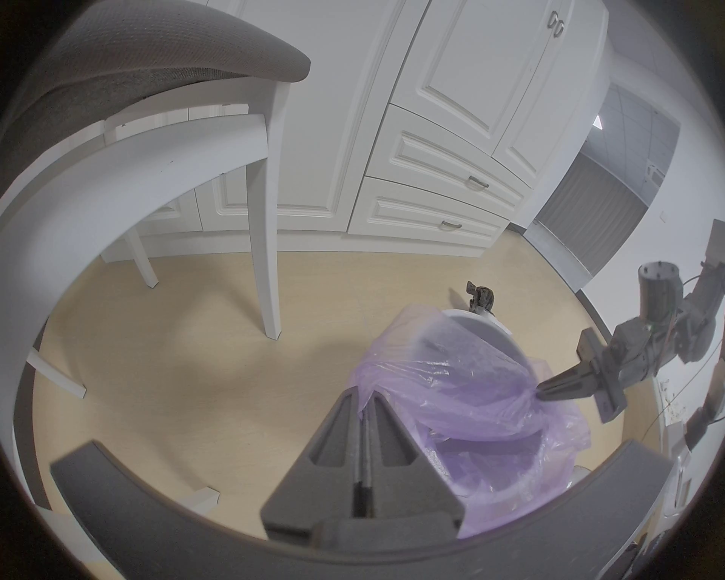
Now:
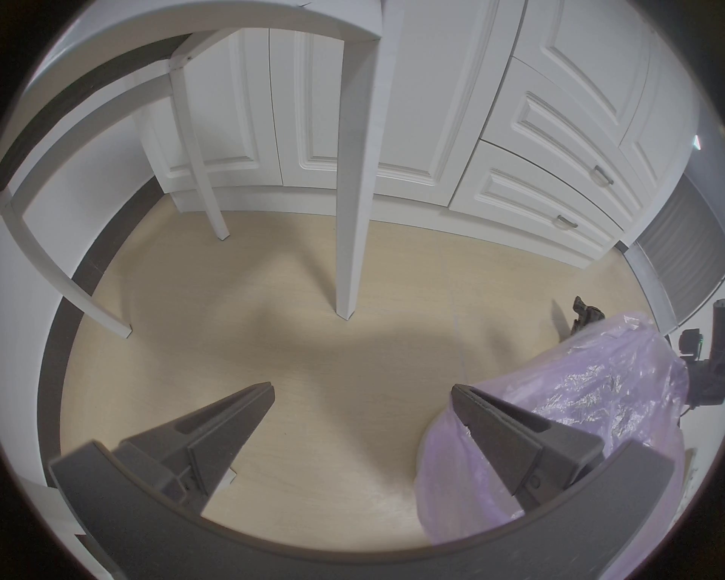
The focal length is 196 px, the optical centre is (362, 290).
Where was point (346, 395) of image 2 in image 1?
[290, 399]
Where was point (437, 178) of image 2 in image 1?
[334, 211]
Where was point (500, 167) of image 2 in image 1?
[384, 194]
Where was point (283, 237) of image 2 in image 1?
[208, 278]
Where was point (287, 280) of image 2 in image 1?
[219, 316]
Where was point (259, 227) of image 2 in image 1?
[184, 271]
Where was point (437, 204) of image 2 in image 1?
[337, 230]
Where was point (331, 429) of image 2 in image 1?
[285, 429]
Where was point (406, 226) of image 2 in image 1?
[314, 252]
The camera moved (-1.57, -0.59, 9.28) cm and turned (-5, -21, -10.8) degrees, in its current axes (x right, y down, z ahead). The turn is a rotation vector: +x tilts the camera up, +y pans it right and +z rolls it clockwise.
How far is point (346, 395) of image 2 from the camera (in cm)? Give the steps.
In image 1: (290, 399)
Lens distortion: too large to triangulate
Depth by eye ≈ 27.7 cm
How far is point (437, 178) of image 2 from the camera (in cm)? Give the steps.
In image 1: (334, 211)
Lens distortion: too large to triangulate
Depth by eye ≈ 38.1 cm
